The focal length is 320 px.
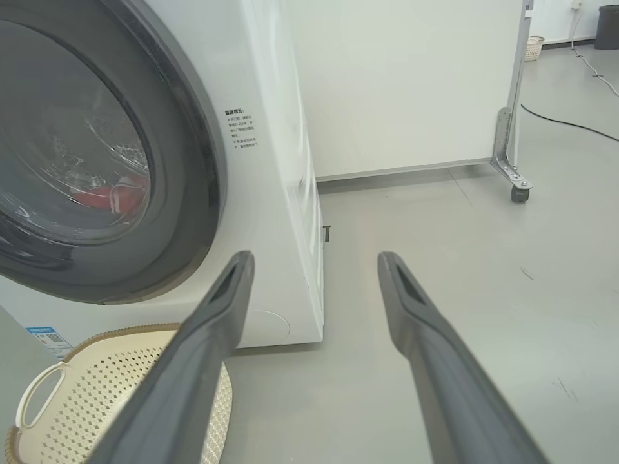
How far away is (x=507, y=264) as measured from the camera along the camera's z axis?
29.15 inches

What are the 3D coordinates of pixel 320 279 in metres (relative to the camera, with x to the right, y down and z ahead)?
(0.022, 0.102, 0.681)

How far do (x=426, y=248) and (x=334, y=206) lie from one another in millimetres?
349

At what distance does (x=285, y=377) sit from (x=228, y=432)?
0.431 feet

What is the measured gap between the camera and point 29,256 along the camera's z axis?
446 millimetres

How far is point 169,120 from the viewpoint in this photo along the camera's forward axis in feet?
1.067

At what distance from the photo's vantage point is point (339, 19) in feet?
2.661

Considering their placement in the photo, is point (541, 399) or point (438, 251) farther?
point (438, 251)

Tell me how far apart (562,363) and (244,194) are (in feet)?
1.953

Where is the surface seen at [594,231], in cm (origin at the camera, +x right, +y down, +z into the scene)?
(70.8, -0.1, 78.6)

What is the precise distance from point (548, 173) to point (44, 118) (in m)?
1.294

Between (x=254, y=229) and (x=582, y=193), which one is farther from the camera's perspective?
(x=582, y=193)

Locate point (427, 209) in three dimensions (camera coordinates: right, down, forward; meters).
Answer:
(0.357, -0.069, 0.976)

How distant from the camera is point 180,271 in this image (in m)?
0.435

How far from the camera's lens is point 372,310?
0.682 metres

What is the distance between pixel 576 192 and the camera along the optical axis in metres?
0.931

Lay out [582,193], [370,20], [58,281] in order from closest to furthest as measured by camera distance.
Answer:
[58,281]
[370,20]
[582,193]

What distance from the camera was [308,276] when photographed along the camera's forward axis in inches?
20.24

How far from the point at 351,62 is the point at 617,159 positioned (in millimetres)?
944

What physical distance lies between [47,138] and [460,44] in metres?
0.915

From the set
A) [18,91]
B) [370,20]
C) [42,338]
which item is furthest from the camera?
[370,20]

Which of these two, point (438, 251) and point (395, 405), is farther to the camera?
point (438, 251)

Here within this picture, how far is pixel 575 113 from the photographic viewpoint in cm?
140.7
